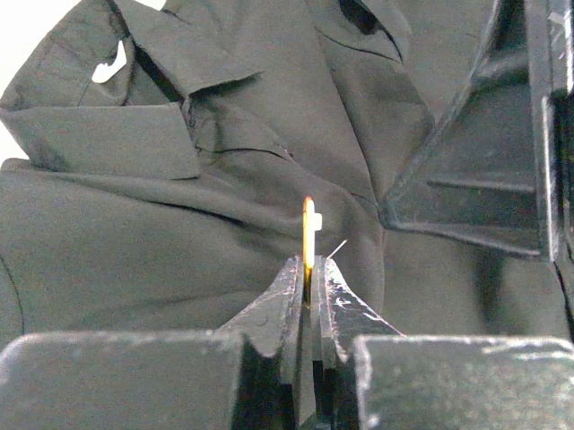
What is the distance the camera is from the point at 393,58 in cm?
30.4

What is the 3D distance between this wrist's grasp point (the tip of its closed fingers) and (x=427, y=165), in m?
0.063

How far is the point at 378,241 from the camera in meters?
0.255

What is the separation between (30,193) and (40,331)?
0.073 metres

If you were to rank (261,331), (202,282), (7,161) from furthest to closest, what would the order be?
(7,161)
(202,282)
(261,331)

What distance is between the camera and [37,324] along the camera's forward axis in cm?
19.5

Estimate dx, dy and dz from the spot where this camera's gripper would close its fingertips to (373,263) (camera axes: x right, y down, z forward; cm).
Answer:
(4.6, 1.1, 9.6)

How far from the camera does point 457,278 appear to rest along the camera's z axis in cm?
25.0

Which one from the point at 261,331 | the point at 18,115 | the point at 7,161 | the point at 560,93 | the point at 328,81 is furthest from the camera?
the point at 328,81

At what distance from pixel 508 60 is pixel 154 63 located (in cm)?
25.2

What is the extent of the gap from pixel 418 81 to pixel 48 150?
10.82 inches

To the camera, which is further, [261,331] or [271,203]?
[271,203]

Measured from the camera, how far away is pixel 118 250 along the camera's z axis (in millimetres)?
212

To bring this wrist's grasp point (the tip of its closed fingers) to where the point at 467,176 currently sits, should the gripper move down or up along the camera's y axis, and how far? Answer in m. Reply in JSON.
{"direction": "up", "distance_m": 0.035}

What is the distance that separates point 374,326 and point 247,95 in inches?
10.22

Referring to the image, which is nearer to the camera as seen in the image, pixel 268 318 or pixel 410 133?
pixel 268 318

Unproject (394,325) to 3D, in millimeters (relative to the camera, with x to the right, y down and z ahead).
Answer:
(68, 70, 239)

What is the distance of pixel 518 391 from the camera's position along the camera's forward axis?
0.029m

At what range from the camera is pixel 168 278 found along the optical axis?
21.1 cm

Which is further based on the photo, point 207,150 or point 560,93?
point 207,150

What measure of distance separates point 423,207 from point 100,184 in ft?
0.588

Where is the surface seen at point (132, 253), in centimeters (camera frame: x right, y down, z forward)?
(-8.2, 2.1, 21.2)

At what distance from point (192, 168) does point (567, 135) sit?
0.660 feet

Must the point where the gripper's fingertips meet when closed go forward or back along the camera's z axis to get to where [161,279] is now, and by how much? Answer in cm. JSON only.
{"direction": "forward", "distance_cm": 6.1}

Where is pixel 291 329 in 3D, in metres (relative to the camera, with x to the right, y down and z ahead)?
(0.001, 0.023, 0.079)

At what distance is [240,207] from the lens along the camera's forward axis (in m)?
0.228

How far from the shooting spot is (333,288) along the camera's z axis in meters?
0.104
